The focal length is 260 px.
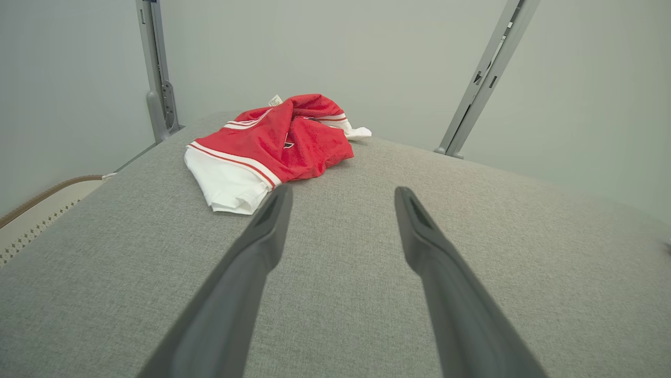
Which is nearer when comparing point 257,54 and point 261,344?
point 261,344

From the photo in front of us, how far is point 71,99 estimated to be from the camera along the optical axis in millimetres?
507

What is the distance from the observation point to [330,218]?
30.1cm

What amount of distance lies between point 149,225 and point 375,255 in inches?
9.20

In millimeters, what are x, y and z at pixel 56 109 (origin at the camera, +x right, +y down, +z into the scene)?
(-554, -142, 481)

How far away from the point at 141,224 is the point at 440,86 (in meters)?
0.805

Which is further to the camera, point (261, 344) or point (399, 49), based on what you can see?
point (399, 49)

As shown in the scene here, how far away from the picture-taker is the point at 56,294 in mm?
191

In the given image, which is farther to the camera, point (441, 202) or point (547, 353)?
point (441, 202)

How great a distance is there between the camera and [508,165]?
34.63 inches

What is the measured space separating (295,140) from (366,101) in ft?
1.709

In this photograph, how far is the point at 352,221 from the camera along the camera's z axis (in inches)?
11.95

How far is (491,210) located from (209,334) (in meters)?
0.416

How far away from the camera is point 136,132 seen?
717 millimetres

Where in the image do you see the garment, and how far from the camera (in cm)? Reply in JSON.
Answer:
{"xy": [278, 142], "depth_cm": 35.0}

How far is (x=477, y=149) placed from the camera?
0.870 meters

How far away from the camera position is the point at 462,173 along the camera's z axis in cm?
46.4

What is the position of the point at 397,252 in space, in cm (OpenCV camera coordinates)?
(6.9, 7.9, 28.1)
